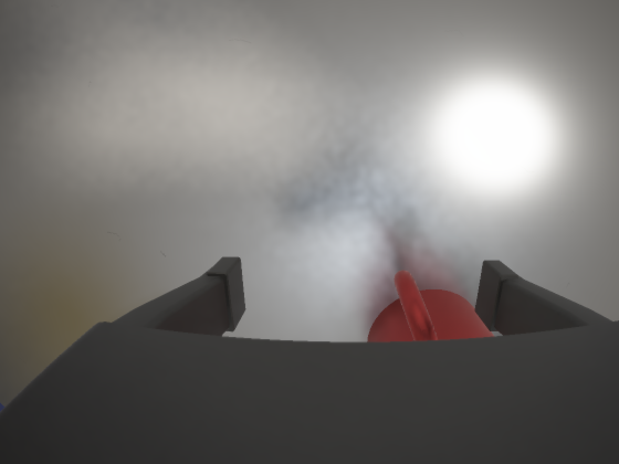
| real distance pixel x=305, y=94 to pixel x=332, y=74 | 20 mm |
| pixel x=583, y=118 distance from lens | 165 mm |
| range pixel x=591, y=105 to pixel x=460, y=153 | 114 mm |
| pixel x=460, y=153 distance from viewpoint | 184 mm |
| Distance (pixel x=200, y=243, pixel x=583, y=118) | 279 mm |
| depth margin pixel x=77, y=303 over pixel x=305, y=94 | 62 mm |
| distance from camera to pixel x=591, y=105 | 161 mm |
